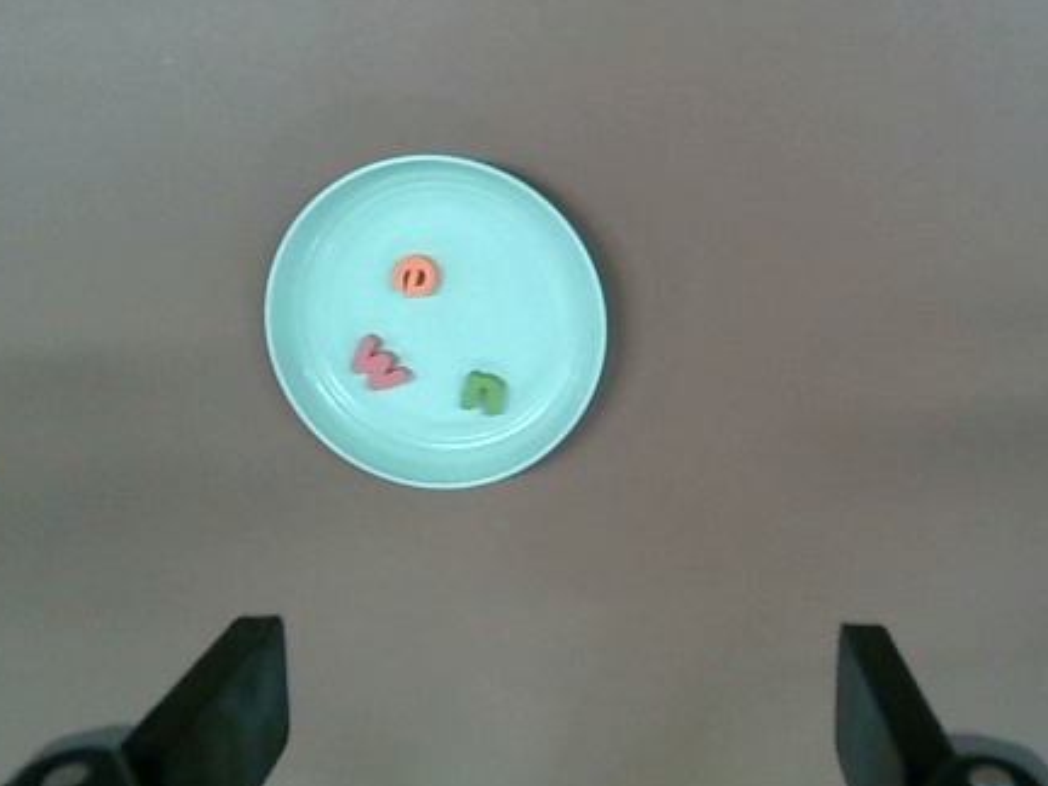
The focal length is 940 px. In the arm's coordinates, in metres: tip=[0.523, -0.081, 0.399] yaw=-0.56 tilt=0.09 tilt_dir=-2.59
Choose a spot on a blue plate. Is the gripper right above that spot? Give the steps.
Blue plate: pixel (498, 348)
Where the gripper would land: (632, 274)
Gap right in the image ≈ -0.080 m
Gap up in the image ≈ -0.043 m
Image right, in the arm's axes = (cos(yaw), sin(yaw)) = (cos(-0.56), sin(-0.56)) = (0.847, -0.531)
Image up, in the arm's axes = (-sin(yaw), cos(yaw)) = (0.531, 0.847)
Move = gap right · image right + gap up · image up = -0.080 · (0.847, -0.531) + (-0.043) · (0.531, 0.847) = (-0.091, 0.006) m
New position = tip + move = (0.523, -0.081) + (-0.091, 0.006) = (0.432, -0.075) m
Distance to move = √((-0.091)² + 0.006²) = 0.091 m
Lined up (within 0.02 m)? 0.091 ≥ 0.02, so no
